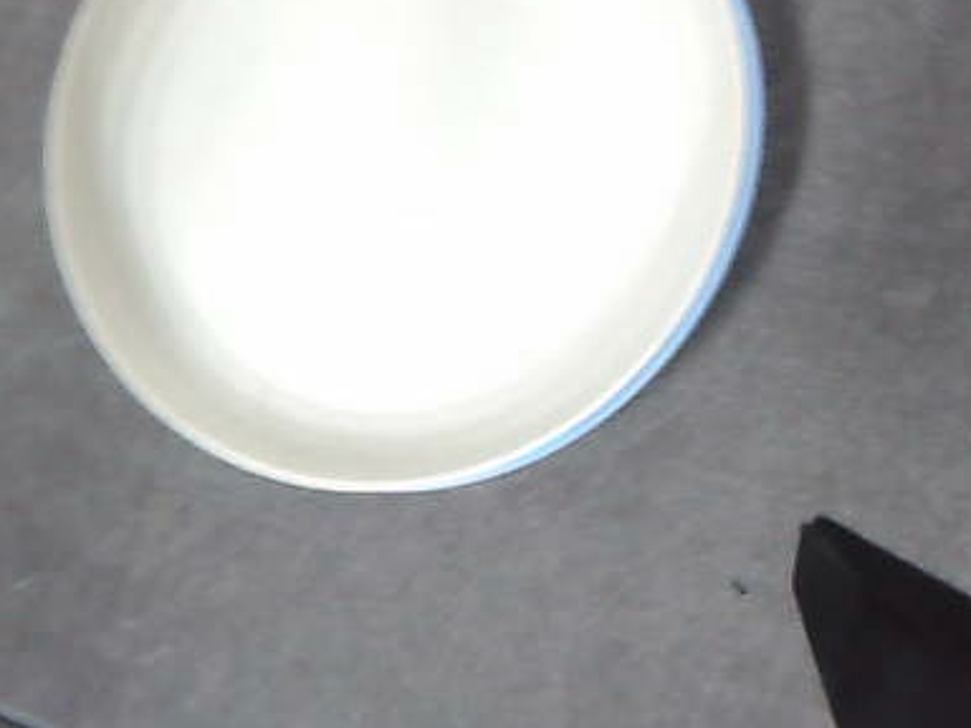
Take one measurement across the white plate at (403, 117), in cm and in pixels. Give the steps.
Physical span ≈ 22.3 cm
Edge pixels: (46, 140), (759, 140)
Span in pixels = 759 − 46 = 713 px
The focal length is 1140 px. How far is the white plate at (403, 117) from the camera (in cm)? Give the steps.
Depth = focal length × physical span / span in pixels = 1140 × 22.3 / 713 = 35.7 cm
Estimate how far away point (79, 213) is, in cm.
37.3
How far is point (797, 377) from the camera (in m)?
0.306
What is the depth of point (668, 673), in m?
0.308
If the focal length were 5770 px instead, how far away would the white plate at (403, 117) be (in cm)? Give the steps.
Depth = focal length × physical span / span in pixels = 5770 × 22.3 / 713 = 180.5 cm
